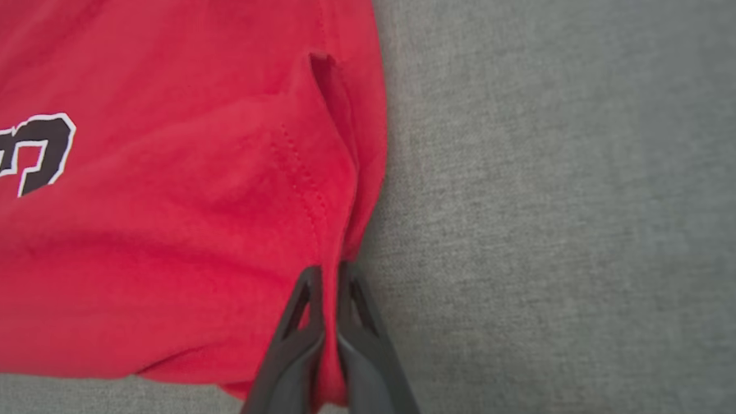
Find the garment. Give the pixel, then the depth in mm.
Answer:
[129,200], 131 mm

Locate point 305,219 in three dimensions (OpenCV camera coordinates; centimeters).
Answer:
(-1.8, 0.4, 11.5)

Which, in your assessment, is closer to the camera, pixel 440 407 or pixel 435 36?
pixel 440 407

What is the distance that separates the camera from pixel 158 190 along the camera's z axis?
128 mm

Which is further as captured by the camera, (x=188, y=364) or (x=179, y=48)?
(x=179, y=48)

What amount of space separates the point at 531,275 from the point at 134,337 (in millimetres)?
123

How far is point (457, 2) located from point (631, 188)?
7.3 centimetres

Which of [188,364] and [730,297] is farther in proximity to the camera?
[188,364]

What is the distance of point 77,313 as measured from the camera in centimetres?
13.7

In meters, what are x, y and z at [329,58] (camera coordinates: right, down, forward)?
(-0.012, -0.045, 0.126)

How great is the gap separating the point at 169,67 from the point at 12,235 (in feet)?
0.30

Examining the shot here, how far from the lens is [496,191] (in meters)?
0.11

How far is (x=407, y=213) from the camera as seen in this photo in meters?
0.11

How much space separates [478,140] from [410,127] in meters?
0.02

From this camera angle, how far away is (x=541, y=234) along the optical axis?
102 millimetres

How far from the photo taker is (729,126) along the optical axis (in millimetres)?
96

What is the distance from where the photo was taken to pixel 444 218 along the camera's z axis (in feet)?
0.36

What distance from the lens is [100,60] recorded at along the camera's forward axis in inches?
6.75
